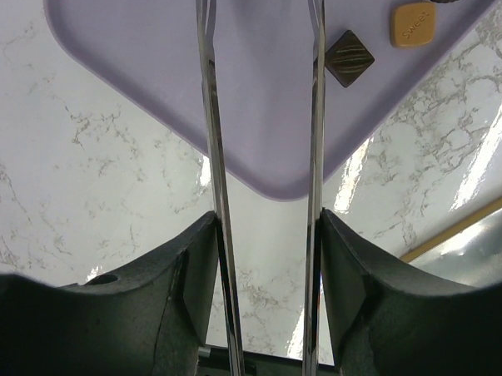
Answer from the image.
**Question:** What about the chocolate at (348,59), within 20 cm of the jaw tips? Return JSON.
**Answer:** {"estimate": true}

**Question:** After a 7.5 cm push forward along its pointing axis, is the end effector still shy of the lilac board at (128,27)? Return JSON.
**Answer:** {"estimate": true}

**Question:** What lateral offset do the fingertips have to make up to be aligned with the lilac board at (128,27) (cm)? Return JSON. Use signs: + is right.
**Answer:** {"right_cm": -9.3}

